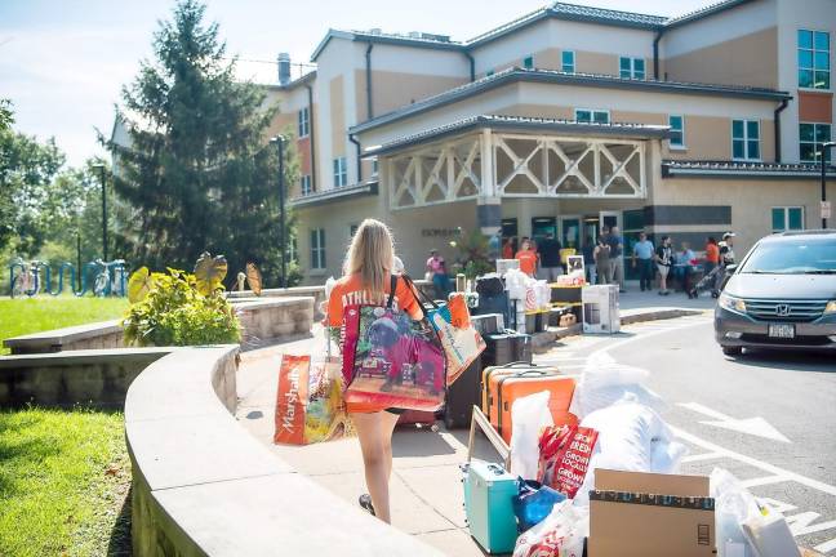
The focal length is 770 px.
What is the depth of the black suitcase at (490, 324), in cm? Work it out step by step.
Opposite edges: (472, 323), (503, 317)
True size ≈ 33.6 cm
Size in the image = √((503 − 472)² + (323 − 317)²) = 32 px
Distance = focal length × true size / size in the image = 770 × 33.6 / 32 = 808.5 cm
